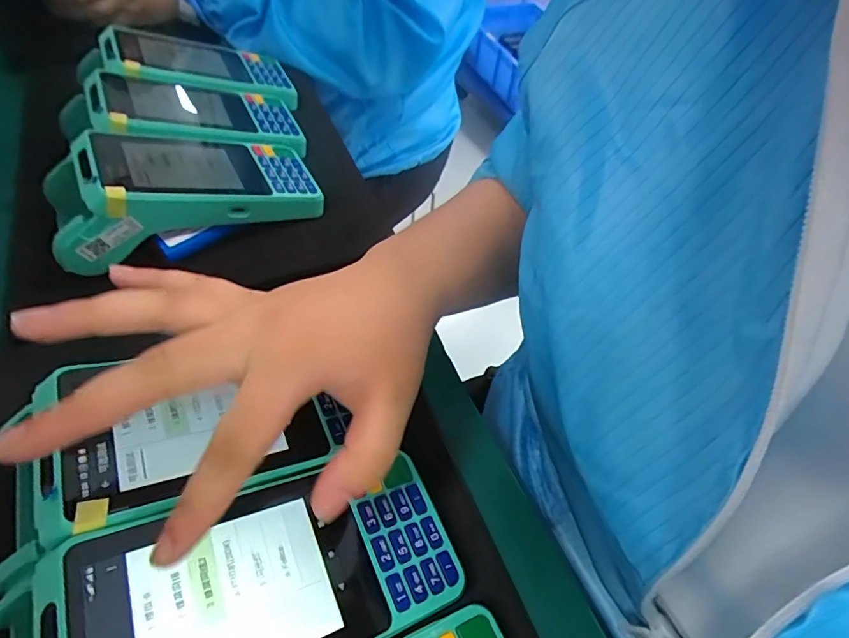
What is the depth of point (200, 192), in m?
0.312
